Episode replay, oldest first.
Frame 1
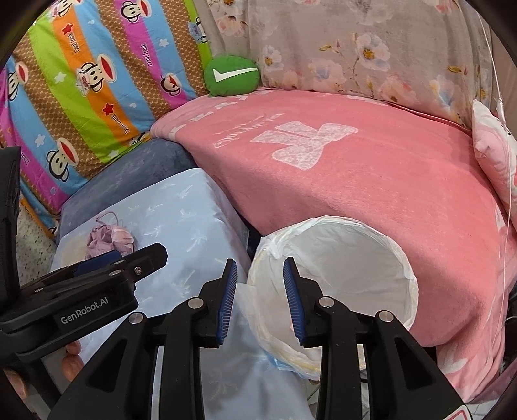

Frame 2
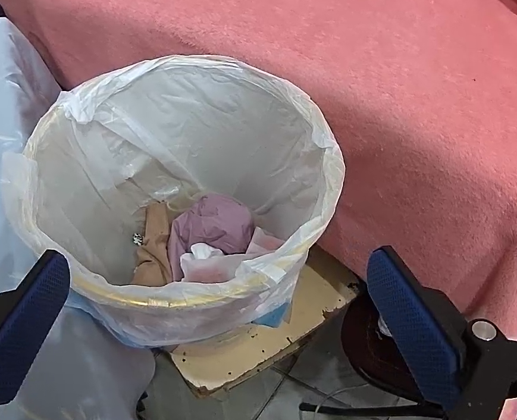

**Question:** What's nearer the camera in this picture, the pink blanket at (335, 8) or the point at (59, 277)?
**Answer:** point at (59, 277)

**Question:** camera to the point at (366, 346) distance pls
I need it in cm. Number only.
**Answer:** 47.7

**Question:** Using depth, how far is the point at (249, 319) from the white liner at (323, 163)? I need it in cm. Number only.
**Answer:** 12.4

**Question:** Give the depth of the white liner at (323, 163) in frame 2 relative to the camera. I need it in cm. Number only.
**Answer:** 26.2

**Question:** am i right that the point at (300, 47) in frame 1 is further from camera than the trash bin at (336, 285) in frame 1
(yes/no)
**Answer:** yes

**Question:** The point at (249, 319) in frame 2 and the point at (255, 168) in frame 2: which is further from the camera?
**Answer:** point at (255, 168) in frame 2

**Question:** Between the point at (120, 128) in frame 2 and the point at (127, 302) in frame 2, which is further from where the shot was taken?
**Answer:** point at (120, 128) in frame 2

